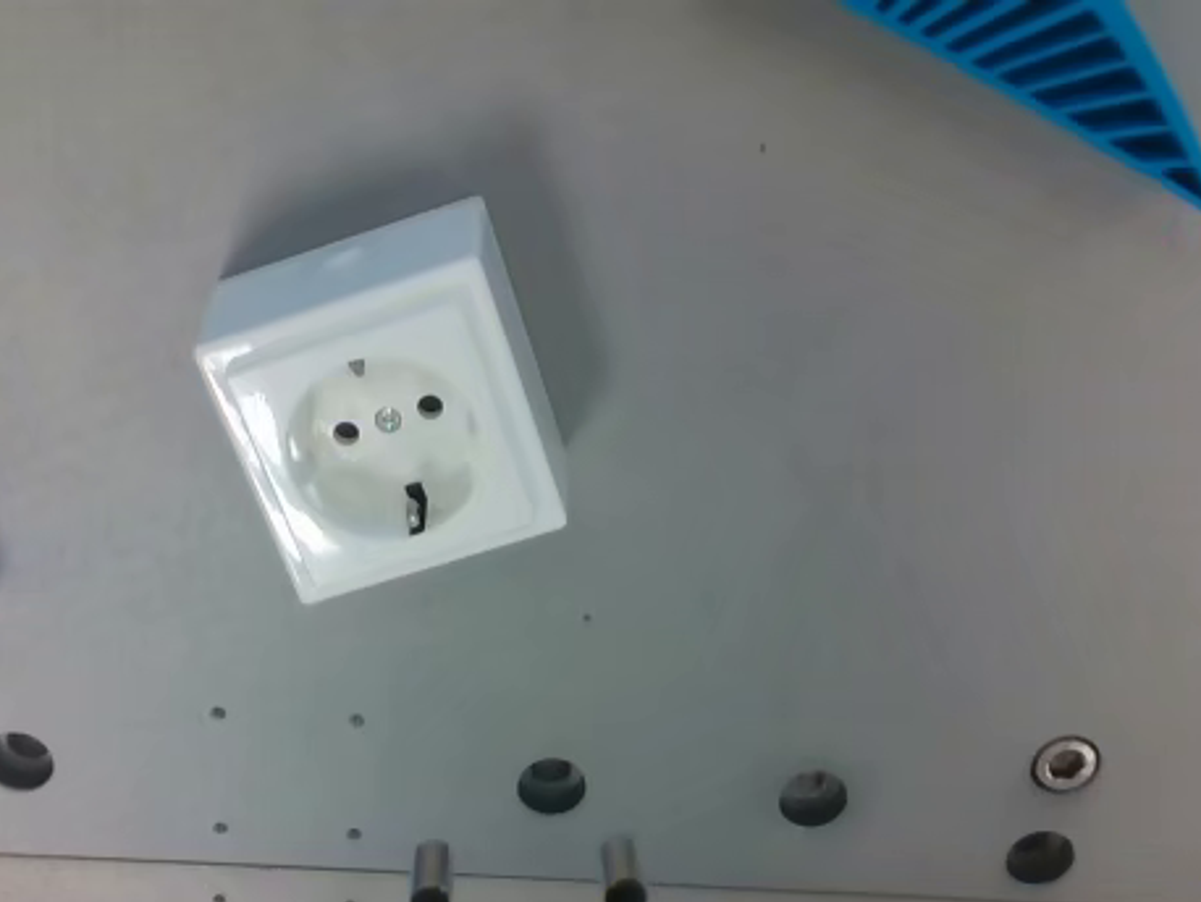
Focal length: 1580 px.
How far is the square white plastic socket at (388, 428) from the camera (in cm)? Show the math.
True size ≈ 7.2 cm
Endpoints: (329, 248), (434, 564)
Size in pixels = √((434 − 329)² + (564 − 248)²) = 333 px
Distance = focal length × true size / size in pixels = 1580 × 7.2 / 333 = 34.2 cm
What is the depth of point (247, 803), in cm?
42.1
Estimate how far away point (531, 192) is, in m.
0.348
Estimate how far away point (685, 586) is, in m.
0.394
